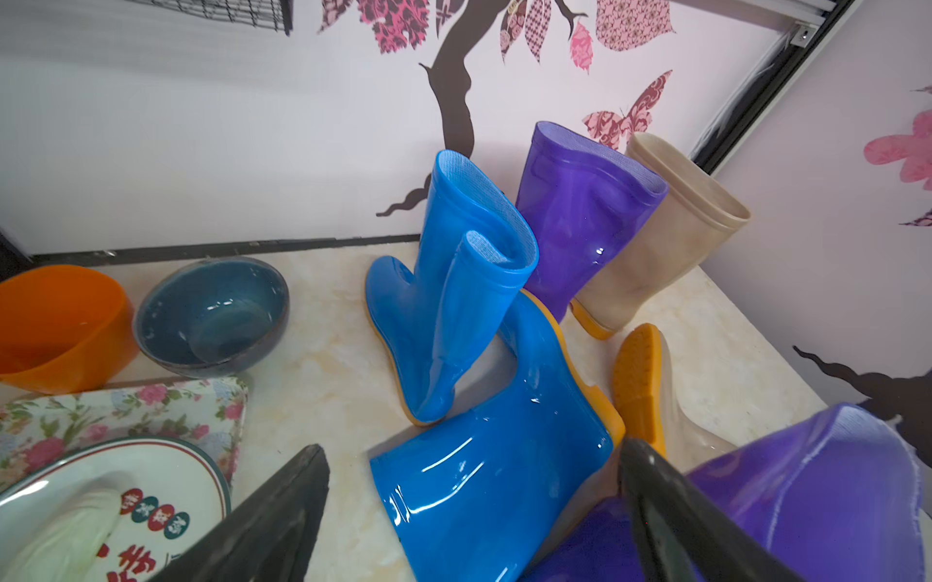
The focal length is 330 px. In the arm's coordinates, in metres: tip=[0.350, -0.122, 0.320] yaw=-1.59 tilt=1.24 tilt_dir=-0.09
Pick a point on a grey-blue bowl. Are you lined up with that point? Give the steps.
Grey-blue bowl: at (211, 318)
Going straight down, the gripper lands at: (402, 566)
Error right in the picture ≈ -0.261 m
Error up in the picture ≈ 0.210 m
Picture right, in the arm's axes = (cos(yaw), sin(yaw)) = (cos(-1.59), sin(-1.59)) = (-0.019, -1.000)
Picture up, in the arm's axes = (-sin(yaw), cos(yaw)) = (1.000, -0.019)
Move = error right × picture right + error up × picture up = -0.261 × (-0.019, -1.000) + 0.210 × (1.000, -0.019) = (0.215, 0.257) m
Goal = tip + move = (0.350, -0.122) + (0.215, 0.257) = (0.565, 0.135) m
Length of the move = √(0.215² + 0.257²) = 0.335 m
Lined up (within 0.02 m)? 0.335 ≥ 0.02, so no
